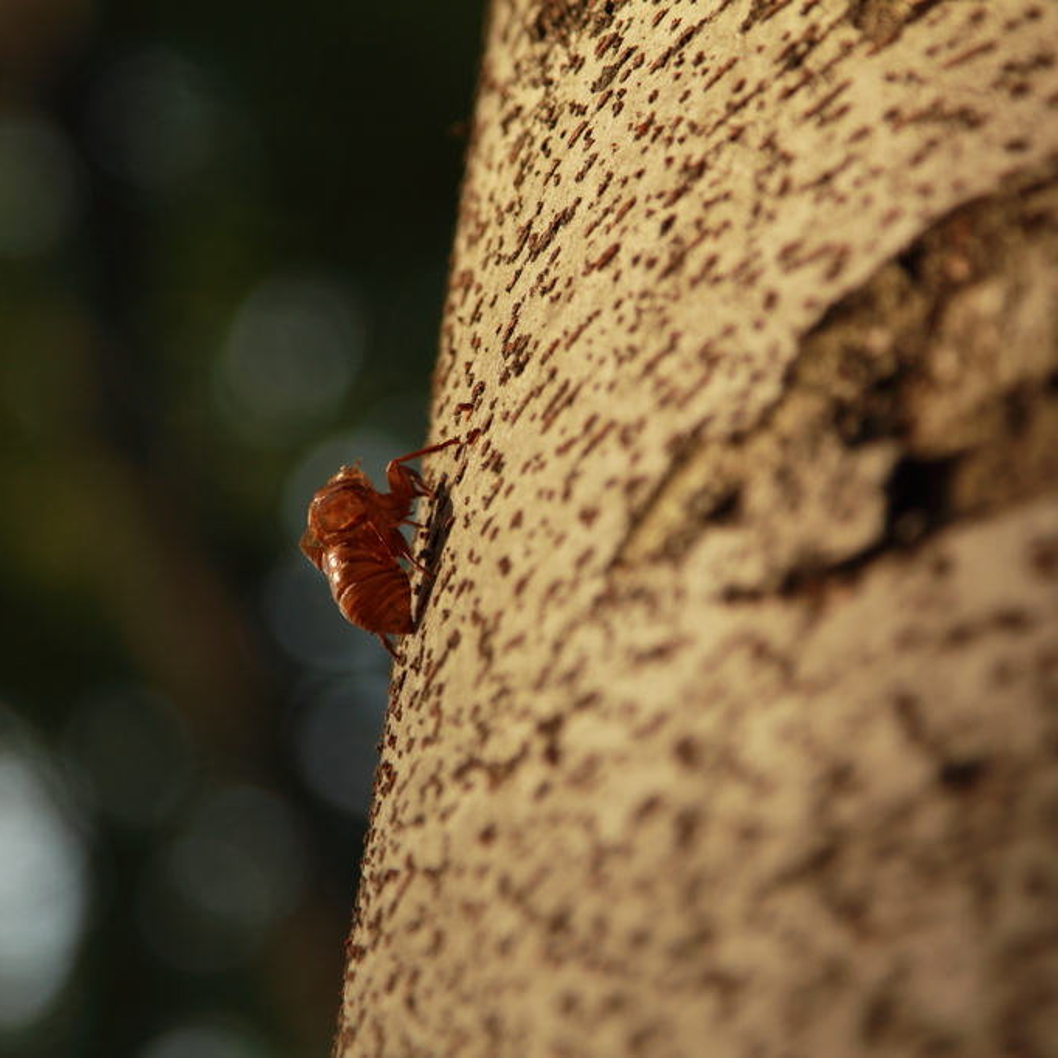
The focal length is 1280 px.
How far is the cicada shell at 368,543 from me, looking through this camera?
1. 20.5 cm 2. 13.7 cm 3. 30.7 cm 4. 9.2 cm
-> 1. 20.5 cm
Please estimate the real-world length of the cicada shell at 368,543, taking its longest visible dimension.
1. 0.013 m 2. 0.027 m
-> 2. 0.027 m
